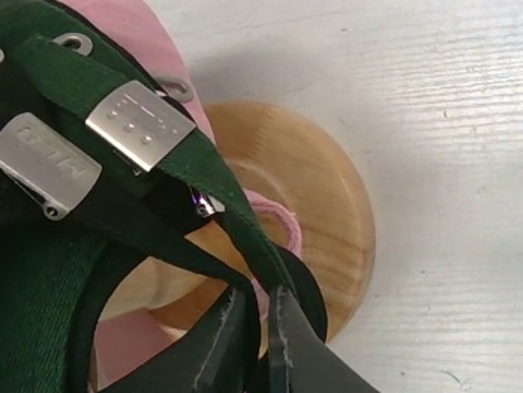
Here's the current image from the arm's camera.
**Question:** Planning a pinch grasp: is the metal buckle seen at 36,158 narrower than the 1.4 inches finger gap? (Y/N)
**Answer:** Y

